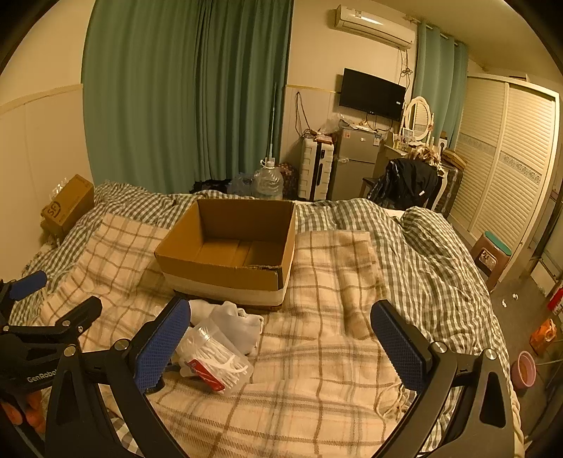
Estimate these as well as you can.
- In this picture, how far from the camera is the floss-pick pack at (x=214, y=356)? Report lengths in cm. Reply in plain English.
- The range from the camera to the floss-pick pack at (x=214, y=356) is 21.5 centimeters.
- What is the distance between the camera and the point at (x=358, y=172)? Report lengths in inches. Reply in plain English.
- The camera sees the point at (x=358, y=172) at a depth of 75.8 inches.
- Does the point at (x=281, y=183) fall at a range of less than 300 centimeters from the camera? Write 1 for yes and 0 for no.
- 1
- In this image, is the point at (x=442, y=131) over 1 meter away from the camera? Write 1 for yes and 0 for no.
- 1
